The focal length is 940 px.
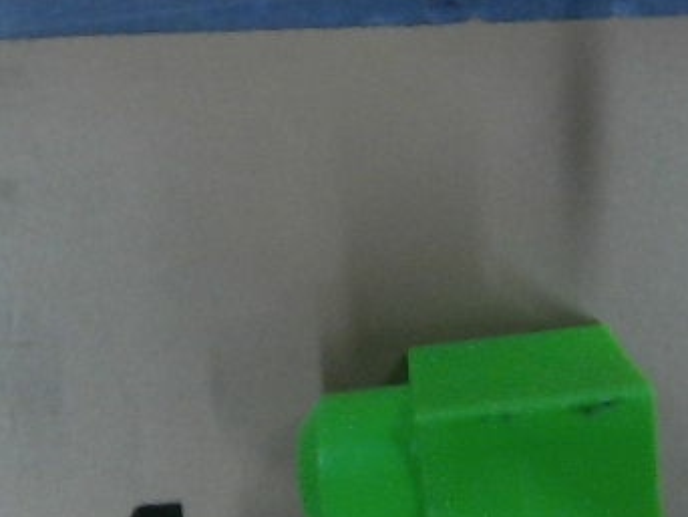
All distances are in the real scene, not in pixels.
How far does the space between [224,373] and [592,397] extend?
70 mm

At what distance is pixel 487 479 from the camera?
0.484 feet

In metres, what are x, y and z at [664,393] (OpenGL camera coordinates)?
(0.061, -0.026, -0.179)

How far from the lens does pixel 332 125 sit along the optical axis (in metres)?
0.167

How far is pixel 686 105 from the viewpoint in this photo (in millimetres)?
164

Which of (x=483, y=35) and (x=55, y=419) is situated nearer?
(x=483, y=35)

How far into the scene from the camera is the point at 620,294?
174 millimetres

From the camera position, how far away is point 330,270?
0.174m

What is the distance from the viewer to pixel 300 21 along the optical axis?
0.162 meters

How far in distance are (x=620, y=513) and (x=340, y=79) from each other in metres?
0.086

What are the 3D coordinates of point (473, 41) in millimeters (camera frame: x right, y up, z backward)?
(23, 38, -162)

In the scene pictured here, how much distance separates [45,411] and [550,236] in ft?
0.329

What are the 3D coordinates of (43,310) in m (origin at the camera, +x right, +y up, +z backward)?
(-0.055, -0.009, -0.177)

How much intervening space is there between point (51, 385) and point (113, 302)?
0.020m

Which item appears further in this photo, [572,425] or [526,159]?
[526,159]

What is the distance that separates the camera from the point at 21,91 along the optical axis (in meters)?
0.166

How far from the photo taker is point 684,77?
163 millimetres

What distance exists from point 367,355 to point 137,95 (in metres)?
0.063

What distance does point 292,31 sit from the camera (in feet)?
0.533

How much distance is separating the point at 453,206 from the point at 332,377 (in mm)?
40
